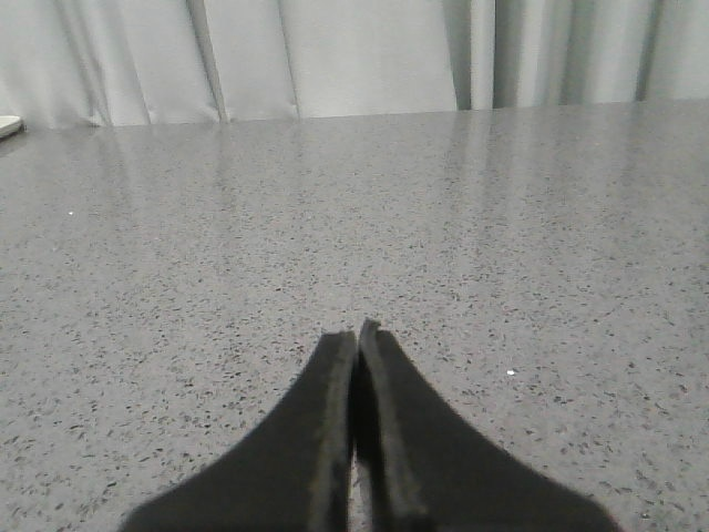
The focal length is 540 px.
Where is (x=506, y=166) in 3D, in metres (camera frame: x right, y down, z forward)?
(0.130, -0.064, 0.467)

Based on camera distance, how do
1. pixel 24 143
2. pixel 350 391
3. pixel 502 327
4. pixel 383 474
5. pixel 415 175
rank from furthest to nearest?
1. pixel 24 143
2. pixel 415 175
3. pixel 502 327
4. pixel 350 391
5. pixel 383 474

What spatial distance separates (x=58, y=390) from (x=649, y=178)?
416mm

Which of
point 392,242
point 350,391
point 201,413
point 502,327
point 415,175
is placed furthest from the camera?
point 415,175

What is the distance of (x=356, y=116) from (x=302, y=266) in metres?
0.384

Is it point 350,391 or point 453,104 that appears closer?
point 350,391

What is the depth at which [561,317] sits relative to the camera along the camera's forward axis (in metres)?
0.261

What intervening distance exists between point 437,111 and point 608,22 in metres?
0.218

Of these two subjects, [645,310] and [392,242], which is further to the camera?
[392,242]

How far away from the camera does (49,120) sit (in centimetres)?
66.9

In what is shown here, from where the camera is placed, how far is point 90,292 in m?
0.308

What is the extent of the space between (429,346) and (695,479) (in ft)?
0.352

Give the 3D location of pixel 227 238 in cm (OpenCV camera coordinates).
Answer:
(-8.5, -0.2, 36.2)

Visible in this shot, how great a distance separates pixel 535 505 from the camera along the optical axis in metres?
0.060

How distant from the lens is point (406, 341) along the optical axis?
251 millimetres

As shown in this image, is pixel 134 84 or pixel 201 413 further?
pixel 134 84

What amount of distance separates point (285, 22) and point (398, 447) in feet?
2.071

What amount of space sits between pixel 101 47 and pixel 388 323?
1.812 feet

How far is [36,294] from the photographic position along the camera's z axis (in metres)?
0.308

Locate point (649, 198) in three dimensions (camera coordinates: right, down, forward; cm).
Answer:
(20.7, -3.0, 38.6)

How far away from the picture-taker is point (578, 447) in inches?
7.52

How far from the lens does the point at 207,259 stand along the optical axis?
335 millimetres

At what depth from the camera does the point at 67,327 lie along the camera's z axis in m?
0.276
